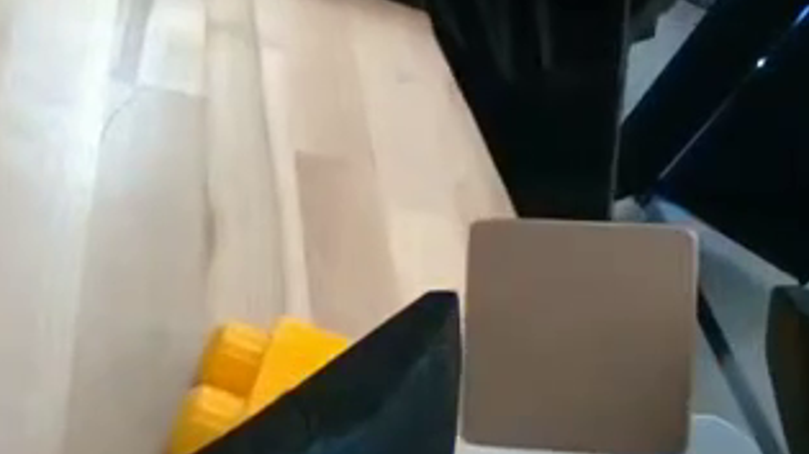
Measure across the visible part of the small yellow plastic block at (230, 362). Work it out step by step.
Actual size ≈ 2.5 cm
Edge pixels: (222, 388), (243, 325)
Size in the image = sqrt((243 - 222)^2 + (388 - 325)^2) = 66 px
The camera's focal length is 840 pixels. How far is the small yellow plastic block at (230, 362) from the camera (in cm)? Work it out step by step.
Distance from the camera = focal length * actual size / size in the image = 840 * 2.5 / 66 = 31.8 cm
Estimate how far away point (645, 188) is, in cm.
216.5
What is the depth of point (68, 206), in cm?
35.0
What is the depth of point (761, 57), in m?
1.959
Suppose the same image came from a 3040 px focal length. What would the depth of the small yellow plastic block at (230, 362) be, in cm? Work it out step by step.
Distance from the camera = focal length * actual size / size in the image = 3040 * 2.5 / 66 = 115.2 cm
